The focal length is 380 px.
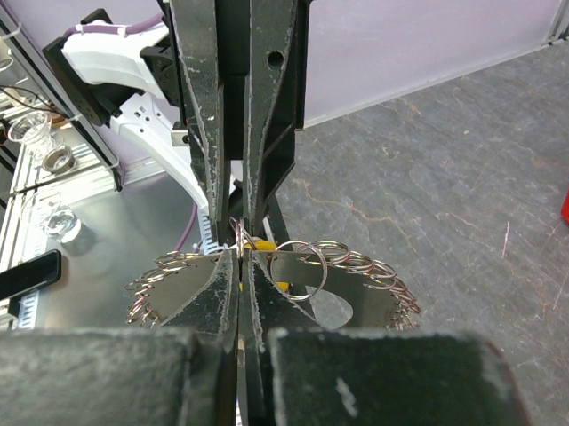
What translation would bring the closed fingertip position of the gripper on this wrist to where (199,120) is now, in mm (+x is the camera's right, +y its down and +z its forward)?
(-21, -60, 21)

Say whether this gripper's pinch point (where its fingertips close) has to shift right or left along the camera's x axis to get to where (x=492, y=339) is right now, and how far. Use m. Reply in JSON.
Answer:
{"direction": "right", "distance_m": 0.292}

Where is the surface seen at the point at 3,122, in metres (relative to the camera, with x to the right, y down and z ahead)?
(-0.829, -0.269, 1.045)

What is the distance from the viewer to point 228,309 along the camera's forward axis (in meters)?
0.088

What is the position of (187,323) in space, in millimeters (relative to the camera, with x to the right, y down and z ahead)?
(-21, 24, 80)

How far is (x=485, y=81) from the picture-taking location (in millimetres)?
817

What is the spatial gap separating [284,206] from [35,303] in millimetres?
509

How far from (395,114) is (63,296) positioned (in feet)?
2.446

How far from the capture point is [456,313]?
56.2cm

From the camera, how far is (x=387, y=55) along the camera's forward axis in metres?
0.824

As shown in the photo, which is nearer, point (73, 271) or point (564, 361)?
point (564, 361)

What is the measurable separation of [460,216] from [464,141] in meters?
0.170

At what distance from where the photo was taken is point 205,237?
0.700 m

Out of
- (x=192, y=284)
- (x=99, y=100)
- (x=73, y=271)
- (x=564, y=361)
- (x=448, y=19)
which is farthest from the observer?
(x=448, y=19)

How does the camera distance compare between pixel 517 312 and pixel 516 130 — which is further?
pixel 516 130

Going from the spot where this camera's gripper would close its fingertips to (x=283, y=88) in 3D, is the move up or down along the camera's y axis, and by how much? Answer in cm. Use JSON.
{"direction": "up", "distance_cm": 7.5}

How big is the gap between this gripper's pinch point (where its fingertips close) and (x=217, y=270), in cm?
2.9

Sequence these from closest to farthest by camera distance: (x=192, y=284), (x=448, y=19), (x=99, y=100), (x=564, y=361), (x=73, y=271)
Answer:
(x=192, y=284) < (x=99, y=100) < (x=564, y=361) < (x=73, y=271) < (x=448, y=19)

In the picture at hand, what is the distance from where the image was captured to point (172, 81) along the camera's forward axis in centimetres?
32.7

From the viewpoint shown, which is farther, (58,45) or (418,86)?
(418,86)

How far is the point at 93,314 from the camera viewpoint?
65.0 cm

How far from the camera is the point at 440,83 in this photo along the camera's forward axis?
2.743 ft

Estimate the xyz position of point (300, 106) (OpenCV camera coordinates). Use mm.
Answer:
(8, -56, 204)

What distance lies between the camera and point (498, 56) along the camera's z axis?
2.932ft

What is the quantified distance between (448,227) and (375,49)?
40.4 centimetres

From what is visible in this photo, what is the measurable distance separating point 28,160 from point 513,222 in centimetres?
108.8

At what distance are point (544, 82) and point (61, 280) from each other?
1012 mm
